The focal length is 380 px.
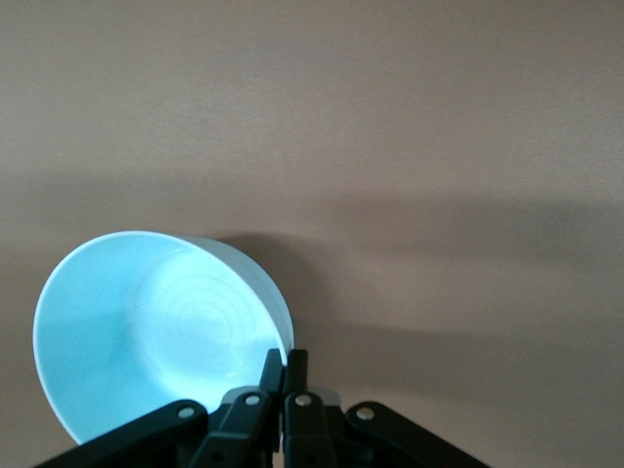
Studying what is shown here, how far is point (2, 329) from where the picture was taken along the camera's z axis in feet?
0.784

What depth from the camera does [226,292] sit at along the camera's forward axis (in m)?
0.190

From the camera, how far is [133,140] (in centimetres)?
20.6

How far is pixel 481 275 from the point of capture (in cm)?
18.8

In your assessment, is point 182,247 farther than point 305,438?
Yes

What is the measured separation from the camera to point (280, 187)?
0.647ft

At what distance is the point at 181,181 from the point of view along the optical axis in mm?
205

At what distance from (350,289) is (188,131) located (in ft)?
0.394

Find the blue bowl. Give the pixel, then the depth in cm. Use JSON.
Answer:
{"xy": [155, 332], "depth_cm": 19.6}

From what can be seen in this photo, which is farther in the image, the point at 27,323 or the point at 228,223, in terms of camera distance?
the point at 27,323

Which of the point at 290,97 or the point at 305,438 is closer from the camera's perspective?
the point at 305,438

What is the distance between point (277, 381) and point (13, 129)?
21.4cm

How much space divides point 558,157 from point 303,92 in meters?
0.125

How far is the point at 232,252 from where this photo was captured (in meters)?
0.178

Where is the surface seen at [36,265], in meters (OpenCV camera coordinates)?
(-0.170, 0.018, 0.228)

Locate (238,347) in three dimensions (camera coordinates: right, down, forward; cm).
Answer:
(-3.9, 5.7, 19.3)

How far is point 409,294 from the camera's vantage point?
195 mm

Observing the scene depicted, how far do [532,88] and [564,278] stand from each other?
3.62 inches
